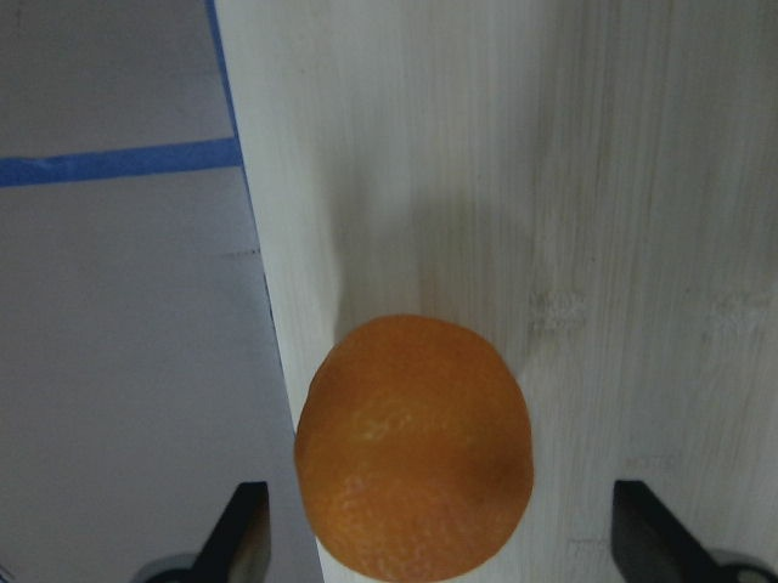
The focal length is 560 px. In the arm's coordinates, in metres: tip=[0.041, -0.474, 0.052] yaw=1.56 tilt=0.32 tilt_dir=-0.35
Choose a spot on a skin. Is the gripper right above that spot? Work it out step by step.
Skin: at (438, 553)
Spot straight below the gripper: (435, 495)
Offset right in the picture ~ 0.001 m
Offset up in the picture ~ -0.005 m
Picture right, in the arm's axes = (cos(yaw), sin(yaw)) = (cos(1.56), sin(1.56)) = (0.011, 1.000)
Picture up, in the arm's axes = (-sin(yaw), cos(yaw)) = (-1.000, 0.011)
Move = offset right * picture right + offset up * picture up = 0.001 * (0.011, 1.000) + (-0.005) * (-1.000, 0.011) = (0.005, 0.001) m
Goal = tip + move = (0.041, -0.474) + (0.005, 0.001) = (0.046, -0.473) m
Length of the move = sqrt(0.005**2 + 0.001**2) = 0.005 m
Lined up (within 0.02 m)? 0.005 < 0.02, so yes
